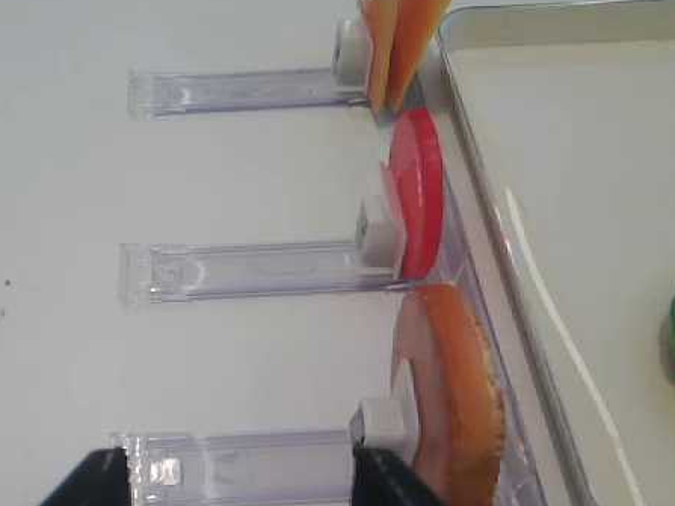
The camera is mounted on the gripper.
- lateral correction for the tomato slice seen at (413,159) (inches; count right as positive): 3.3
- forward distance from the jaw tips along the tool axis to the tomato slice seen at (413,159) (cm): 24.4
